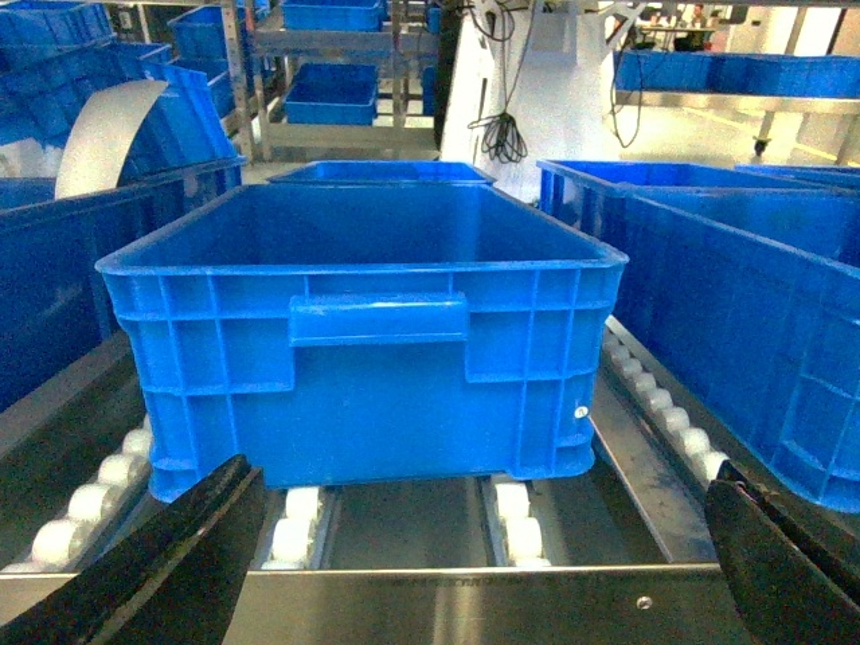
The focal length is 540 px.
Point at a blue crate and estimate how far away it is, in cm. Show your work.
Location: (364, 337)
Opposite edges: (133, 347), (605, 318)
Size in pixels = √((605 - 133)² + (347 - 318)²) = 473 px
True size ≈ 28.7 cm
Depth = focal length · true size / size in pixels = 540 · 28.7 / 473 = 32.8 cm
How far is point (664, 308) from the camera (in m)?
0.585
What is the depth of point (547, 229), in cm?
46.6
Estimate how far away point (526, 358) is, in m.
0.342
